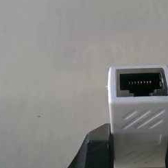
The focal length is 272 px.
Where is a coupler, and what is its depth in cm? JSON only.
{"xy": [140, 101], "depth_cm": 8.2}
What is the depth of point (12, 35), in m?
0.133
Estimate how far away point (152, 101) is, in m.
0.082
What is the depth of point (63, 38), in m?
0.132
